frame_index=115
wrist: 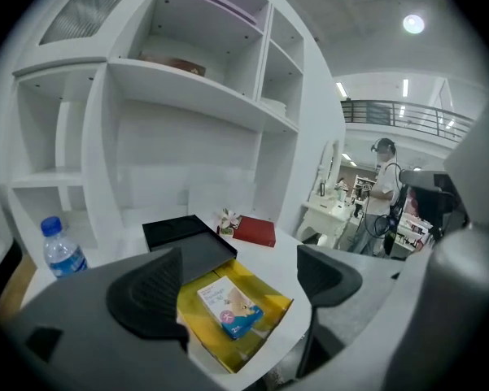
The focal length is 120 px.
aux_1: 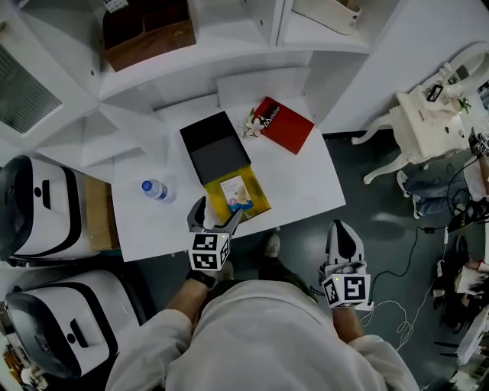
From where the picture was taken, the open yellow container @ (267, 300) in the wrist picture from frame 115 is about 24.4 cm away.
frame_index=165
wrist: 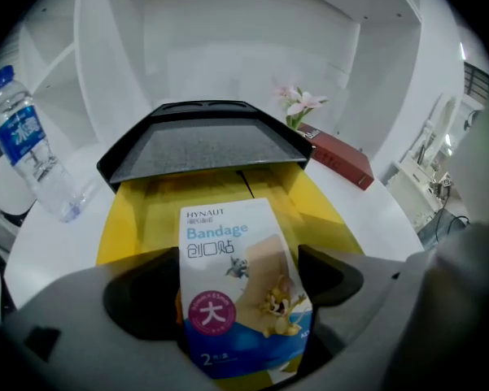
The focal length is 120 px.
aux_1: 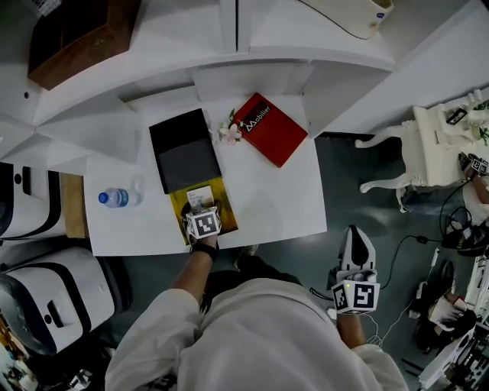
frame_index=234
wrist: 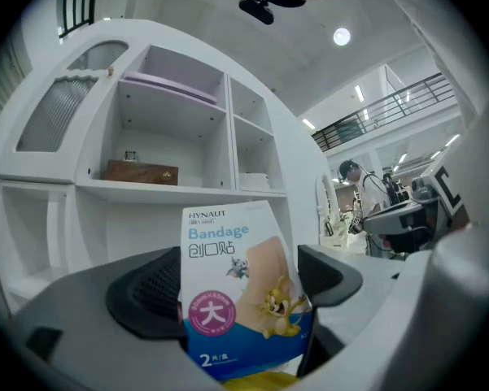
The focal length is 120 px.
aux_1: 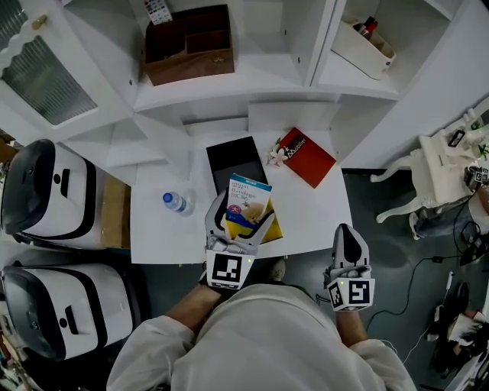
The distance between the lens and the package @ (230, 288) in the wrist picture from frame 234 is 6.5 cm.
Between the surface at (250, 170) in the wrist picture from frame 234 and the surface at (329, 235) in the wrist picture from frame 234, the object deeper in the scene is the surface at (329, 235) in the wrist picture from frame 234.
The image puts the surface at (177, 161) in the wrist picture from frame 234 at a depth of 49.4 cm.
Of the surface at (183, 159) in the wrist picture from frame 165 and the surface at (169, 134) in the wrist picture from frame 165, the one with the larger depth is the surface at (169, 134) in the wrist picture from frame 165.
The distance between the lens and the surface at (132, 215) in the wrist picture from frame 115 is 40.6 cm.
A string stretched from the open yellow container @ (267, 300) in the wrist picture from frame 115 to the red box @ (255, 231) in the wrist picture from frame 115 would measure 29.0 cm.
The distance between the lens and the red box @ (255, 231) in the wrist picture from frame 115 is 51.8 cm.
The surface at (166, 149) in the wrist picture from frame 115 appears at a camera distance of 43.6 cm.
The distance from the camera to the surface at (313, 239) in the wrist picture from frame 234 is 108.5 cm.
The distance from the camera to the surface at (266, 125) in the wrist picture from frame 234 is 63.5 cm.
